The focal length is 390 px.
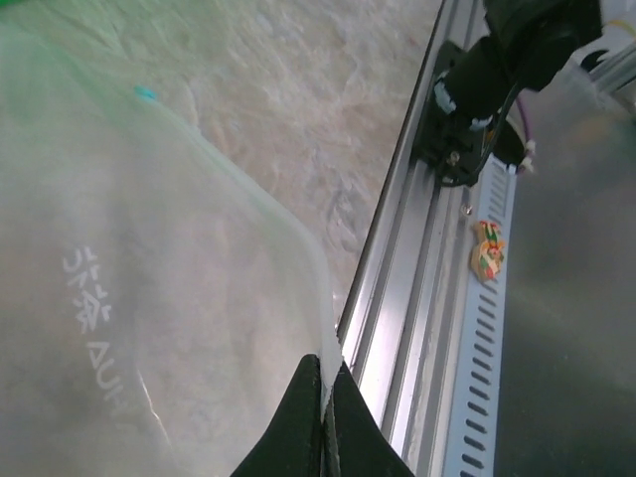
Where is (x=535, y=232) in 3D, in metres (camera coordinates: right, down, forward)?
(0.217, -0.008, 0.384)

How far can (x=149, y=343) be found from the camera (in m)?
0.198

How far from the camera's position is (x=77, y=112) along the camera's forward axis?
0.231 meters

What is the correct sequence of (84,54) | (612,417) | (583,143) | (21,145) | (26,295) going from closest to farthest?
(26,295) → (21,145) → (84,54) → (612,417) → (583,143)

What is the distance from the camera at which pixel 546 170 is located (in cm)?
44.7

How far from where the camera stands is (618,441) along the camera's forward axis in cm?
31.2

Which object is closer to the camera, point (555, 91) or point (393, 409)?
point (393, 409)

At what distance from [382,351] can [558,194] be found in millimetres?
321

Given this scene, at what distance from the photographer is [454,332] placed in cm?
28.6

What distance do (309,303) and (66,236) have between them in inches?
5.54

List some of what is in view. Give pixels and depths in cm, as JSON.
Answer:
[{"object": "aluminium rail", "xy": [417, 288], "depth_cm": 28.8}, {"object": "zipper", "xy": [238, 184], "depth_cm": 25.9}]

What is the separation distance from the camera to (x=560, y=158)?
1.555 ft

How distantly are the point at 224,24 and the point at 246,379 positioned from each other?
27.5 centimetres

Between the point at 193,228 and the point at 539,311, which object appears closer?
the point at 193,228

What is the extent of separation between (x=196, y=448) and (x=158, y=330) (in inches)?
2.40

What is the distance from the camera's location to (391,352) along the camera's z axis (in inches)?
10.05

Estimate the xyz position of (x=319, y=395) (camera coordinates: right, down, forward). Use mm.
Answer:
(0, 29, 73)

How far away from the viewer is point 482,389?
27.7 centimetres
